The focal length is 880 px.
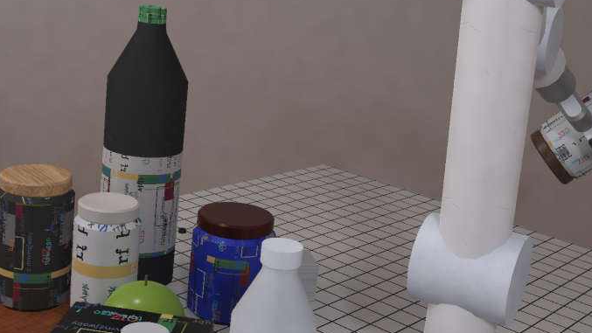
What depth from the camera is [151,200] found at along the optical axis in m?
0.963

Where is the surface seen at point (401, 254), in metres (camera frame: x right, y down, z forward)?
(0.142, 0.119, 1.194)

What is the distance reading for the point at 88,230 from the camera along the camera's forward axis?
2.792ft

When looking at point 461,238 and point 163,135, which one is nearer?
point 461,238

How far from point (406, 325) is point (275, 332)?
0.385 m

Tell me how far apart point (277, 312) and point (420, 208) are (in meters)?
0.809

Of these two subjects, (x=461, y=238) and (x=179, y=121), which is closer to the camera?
(x=461, y=238)

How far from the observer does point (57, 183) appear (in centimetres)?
88.1

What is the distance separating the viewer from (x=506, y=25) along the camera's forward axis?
587 mm

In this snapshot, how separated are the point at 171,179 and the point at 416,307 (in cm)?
32.0

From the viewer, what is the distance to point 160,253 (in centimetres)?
98.9

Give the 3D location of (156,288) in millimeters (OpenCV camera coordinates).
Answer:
(-131, 114, 826)

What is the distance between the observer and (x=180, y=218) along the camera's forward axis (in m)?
1.234

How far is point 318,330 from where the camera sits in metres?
0.943

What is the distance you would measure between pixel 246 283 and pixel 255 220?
2.58 inches

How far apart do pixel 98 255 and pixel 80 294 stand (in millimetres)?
49

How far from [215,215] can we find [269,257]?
304mm

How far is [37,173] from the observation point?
902 mm

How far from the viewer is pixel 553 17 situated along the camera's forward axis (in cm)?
90.2

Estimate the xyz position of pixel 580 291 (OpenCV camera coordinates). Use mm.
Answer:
(364, 160, 1137)
